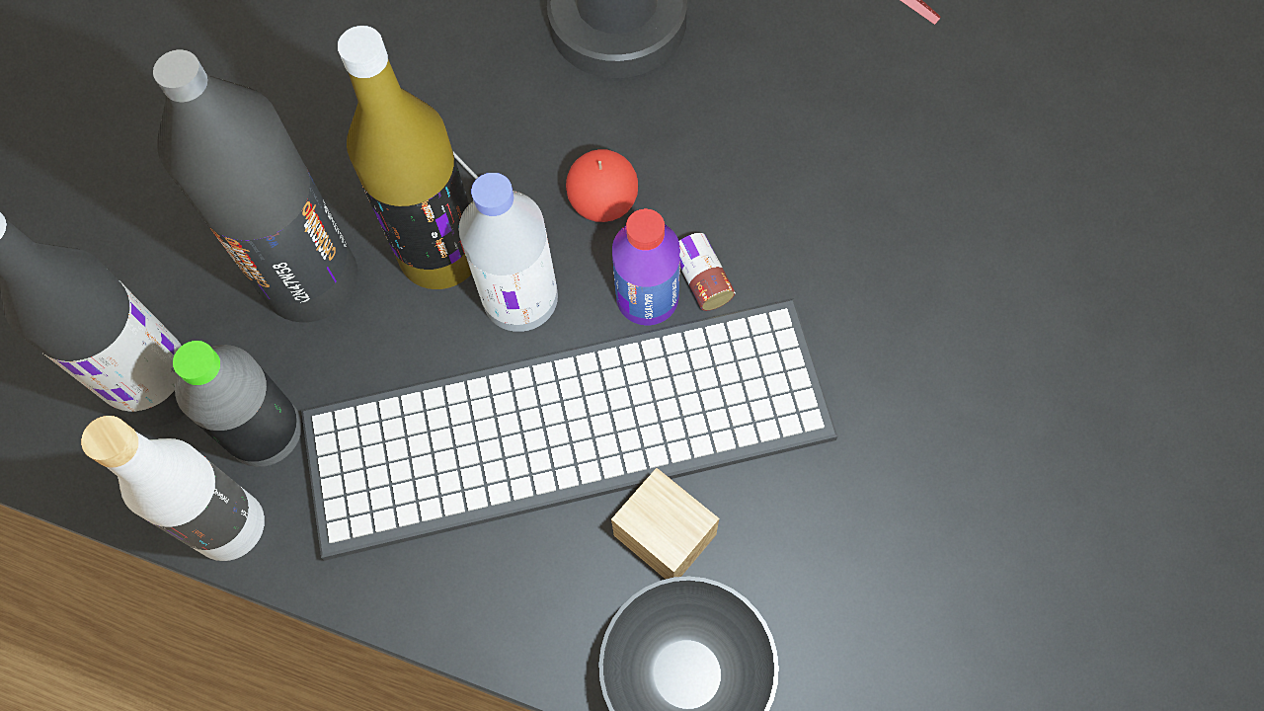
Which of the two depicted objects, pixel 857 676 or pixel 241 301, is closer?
pixel 857 676

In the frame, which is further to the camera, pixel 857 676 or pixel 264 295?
pixel 264 295

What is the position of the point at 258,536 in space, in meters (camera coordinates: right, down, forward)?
(-0.307, 0.149, 0.957)

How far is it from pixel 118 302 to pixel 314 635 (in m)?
0.80

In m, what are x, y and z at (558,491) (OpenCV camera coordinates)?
(-0.060, 0.111, 0.956)

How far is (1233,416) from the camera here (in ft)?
3.22

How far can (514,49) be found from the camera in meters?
1.14

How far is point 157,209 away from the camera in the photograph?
3.550 ft

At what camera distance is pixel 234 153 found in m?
0.81

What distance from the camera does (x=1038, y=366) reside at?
100.2 cm

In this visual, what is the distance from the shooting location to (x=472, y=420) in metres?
0.98

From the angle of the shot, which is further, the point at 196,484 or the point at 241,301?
the point at 241,301

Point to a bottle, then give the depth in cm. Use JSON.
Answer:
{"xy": [177, 489], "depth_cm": 81.7}

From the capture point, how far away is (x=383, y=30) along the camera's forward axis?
1153 mm

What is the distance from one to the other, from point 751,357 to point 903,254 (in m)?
0.18

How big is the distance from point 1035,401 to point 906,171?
0.24 m

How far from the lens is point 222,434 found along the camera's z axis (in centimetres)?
90.6

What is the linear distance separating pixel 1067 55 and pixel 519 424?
63.5cm
